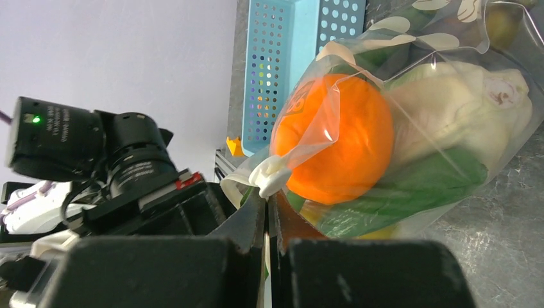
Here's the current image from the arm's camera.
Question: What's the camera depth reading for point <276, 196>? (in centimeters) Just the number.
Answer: 11.8

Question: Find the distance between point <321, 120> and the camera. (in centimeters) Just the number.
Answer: 14.5

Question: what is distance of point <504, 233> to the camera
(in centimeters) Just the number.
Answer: 23.5

